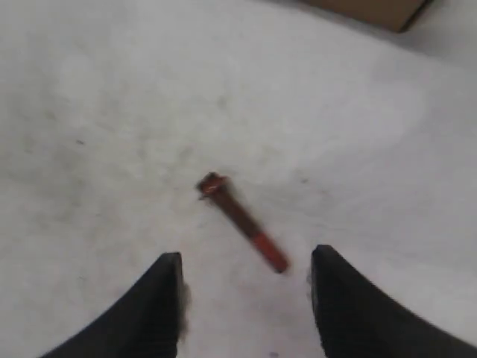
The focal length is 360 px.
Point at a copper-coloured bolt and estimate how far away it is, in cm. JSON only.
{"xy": [212, 186], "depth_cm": 20.6}
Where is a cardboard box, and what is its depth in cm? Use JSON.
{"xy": [395, 15], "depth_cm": 19.6}
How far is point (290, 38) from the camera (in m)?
0.212
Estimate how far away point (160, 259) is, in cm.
10.5
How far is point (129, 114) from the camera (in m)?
0.212
